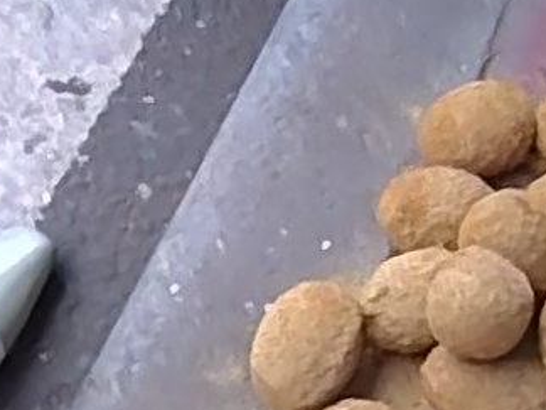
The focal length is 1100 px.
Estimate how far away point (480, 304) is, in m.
0.470
